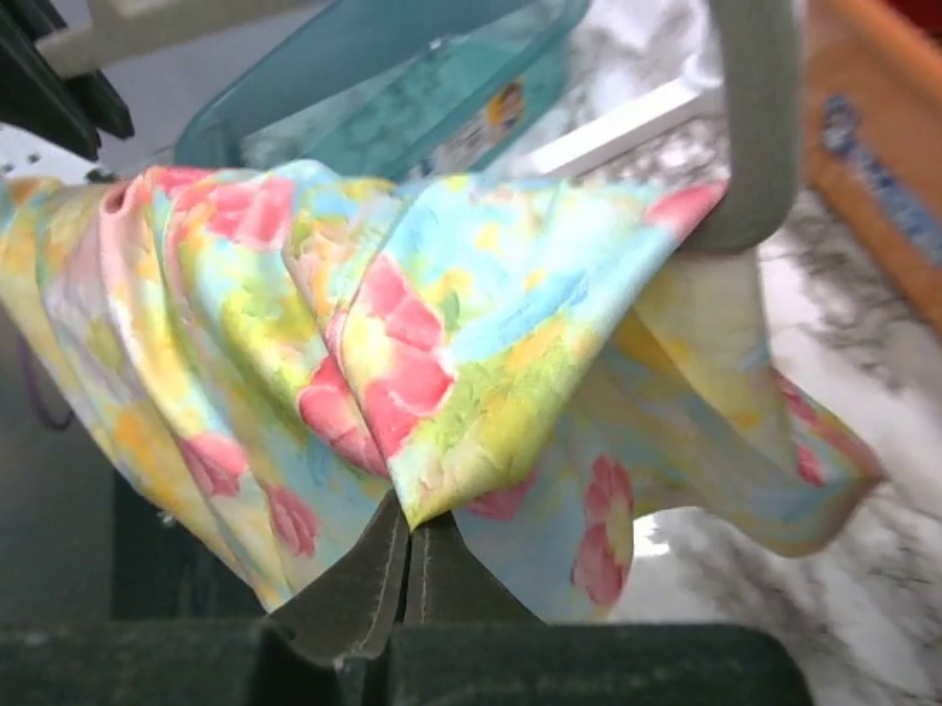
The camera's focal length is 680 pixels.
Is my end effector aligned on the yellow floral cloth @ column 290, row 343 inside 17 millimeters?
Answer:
No.
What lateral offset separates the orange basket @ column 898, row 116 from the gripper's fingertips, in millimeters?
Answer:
234 millimeters to the right.
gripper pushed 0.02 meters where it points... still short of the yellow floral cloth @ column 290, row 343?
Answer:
Yes.
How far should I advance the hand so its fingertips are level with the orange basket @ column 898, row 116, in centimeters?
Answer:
24.7 centimeters.
